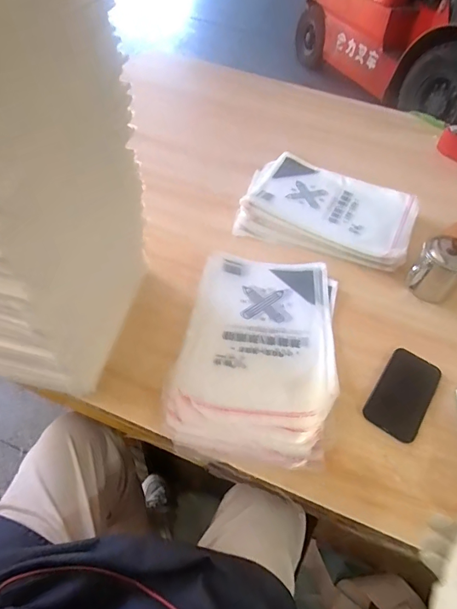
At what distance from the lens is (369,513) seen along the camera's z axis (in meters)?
0.50

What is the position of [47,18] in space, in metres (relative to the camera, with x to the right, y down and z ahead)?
(-0.128, -0.203, 0.283)

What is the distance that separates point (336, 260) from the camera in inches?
29.74

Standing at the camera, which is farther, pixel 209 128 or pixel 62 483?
pixel 209 128

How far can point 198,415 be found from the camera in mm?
544

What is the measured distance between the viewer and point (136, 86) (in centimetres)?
101.1

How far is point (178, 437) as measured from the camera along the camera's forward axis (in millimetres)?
532

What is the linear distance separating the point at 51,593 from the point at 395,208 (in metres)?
0.84

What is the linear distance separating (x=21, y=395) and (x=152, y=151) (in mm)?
950

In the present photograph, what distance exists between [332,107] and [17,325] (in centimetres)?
99.9

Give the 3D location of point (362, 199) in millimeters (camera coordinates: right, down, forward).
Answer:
(280, -221, 835)

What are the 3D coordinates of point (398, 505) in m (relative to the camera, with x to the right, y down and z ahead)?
(0.214, 0.254, 0.503)

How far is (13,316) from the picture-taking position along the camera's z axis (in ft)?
1.20

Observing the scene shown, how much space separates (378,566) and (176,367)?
0.87 metres

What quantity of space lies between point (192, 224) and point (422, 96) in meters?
2.16

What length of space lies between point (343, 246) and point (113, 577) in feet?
2.08

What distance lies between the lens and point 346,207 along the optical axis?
825mm

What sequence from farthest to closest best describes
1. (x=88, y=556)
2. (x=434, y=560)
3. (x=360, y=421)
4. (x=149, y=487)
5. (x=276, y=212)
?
(x=149, y=487) → (x=276, y=212) → (x=360, y=421) → (x=88, y=556) → (x=434, y=560)

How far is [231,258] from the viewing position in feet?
2.43

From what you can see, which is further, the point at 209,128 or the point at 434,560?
the point at 209,128

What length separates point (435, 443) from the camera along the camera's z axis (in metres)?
0.55

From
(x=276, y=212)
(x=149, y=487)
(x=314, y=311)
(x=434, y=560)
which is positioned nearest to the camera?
(x=434, y=560)

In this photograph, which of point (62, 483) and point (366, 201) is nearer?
point (62, 483)
